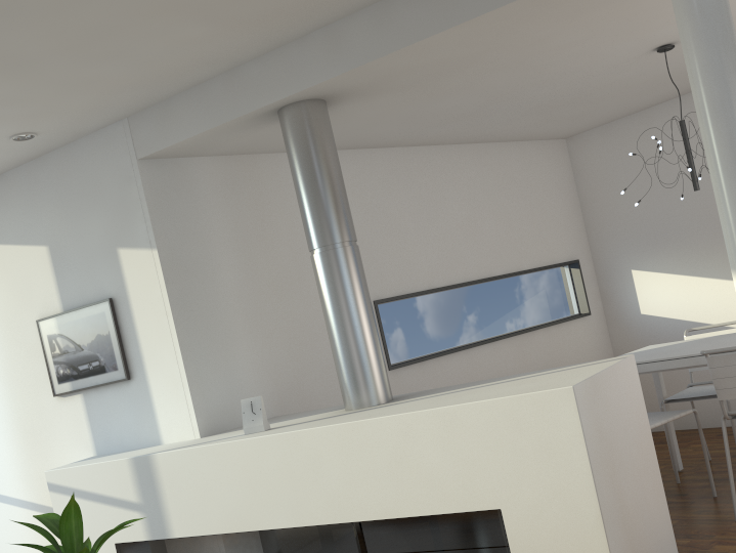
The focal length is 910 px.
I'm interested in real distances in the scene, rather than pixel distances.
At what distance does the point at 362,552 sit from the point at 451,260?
2.54 meters

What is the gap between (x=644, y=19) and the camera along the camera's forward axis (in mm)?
3953

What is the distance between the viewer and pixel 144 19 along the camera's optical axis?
3245 mm

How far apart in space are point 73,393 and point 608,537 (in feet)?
9.63

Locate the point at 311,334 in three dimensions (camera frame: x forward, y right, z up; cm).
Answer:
(483, -30, -31)

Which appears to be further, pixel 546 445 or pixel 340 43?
pixel 340 43

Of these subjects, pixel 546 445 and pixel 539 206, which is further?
pixel 539 206

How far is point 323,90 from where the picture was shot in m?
3.90

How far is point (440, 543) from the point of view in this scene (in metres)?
3.29

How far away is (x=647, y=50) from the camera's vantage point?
178 inches

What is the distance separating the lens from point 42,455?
4884 millimetres

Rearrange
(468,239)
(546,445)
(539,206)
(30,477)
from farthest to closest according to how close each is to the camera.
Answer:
(539,206)
(468,239)
(30,477)
(546,445)

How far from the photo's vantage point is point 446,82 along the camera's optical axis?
4.24m

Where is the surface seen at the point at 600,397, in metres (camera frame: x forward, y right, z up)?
(3.18, 0.82, -0.43)

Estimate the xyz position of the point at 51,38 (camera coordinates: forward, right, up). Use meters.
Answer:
(3.22, -1.10, 0.82)

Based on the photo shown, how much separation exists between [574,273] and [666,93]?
1401 millimetres

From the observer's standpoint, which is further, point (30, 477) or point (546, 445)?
point (30, 477)

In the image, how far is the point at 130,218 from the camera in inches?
173

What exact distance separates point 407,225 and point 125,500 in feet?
7.62

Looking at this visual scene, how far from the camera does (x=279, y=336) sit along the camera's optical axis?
4.69 metres

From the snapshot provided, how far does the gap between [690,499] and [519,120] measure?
243 cm

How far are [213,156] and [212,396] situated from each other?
122cm

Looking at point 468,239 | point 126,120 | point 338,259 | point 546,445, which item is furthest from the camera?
point 468,239
